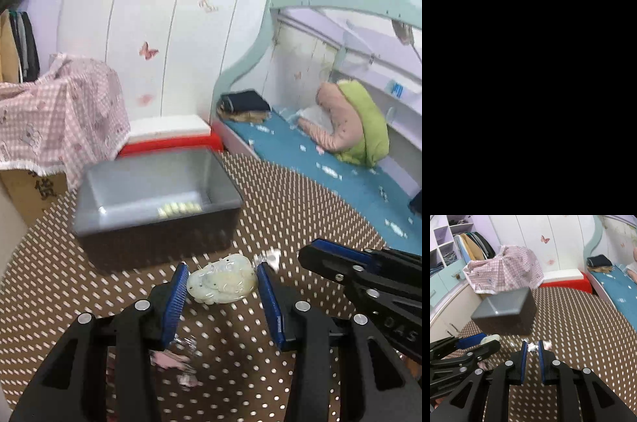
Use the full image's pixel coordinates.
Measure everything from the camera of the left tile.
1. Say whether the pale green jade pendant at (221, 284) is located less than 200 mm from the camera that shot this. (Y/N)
Y
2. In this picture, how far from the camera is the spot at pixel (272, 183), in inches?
Roughly 12.1 in.
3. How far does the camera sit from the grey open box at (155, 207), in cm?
About 24.1 cm from the camera.
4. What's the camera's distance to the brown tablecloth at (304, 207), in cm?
Roughly 27.4 cm from the viewpoint.
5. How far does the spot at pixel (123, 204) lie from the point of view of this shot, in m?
0.236 m.
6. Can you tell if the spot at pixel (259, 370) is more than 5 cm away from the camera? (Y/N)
Y
